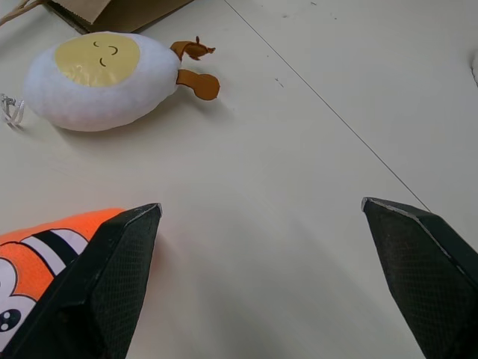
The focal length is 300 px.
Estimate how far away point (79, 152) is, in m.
0.201
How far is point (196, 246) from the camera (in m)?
0.180
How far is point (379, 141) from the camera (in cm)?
25.0
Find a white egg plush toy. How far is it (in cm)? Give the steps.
Pixel: (97, 81)
Edge pixels: (24, 92), (180, 69)
Size in pixels = √((180 − 24)² + (92 − 69)²) = 158 px
True size ≈ 10.3 cm
Distance = focal length × true size / size in pixels = 300 × 10.3 / 158 = 19.6 cm
